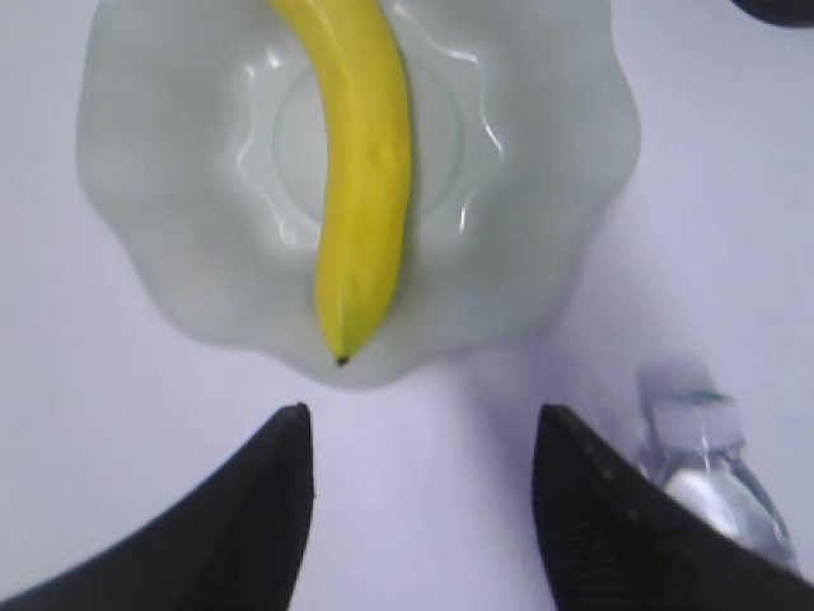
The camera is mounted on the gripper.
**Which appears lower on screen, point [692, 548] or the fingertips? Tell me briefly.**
Point [692, 548] is lower in the photo.

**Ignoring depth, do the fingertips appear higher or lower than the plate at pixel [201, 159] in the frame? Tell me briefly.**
In the frame, the fingertips appear lower than the plate at pixel [201, 159].

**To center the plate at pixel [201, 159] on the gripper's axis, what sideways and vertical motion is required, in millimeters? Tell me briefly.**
Go 96 millimeters to the left and 26 millimeters up.

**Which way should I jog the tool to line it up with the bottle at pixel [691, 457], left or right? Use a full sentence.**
Compared with the jaws, the bottle at pixel [691, 457] is off to the right.

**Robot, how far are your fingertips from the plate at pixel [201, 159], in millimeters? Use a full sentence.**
The straight-line distance between the gripper tips and the plate at pixel [201, 159] is 208 millimeters.

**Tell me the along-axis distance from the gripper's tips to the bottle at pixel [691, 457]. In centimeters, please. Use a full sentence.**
The forward distance from the fingertips along the gripper's axis to the bottle at pixel [691, 457] is 10.6 centimeters.

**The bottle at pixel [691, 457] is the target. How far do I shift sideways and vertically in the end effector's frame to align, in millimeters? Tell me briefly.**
You'd move 107 millimeters to the right and 76 millimeters down.

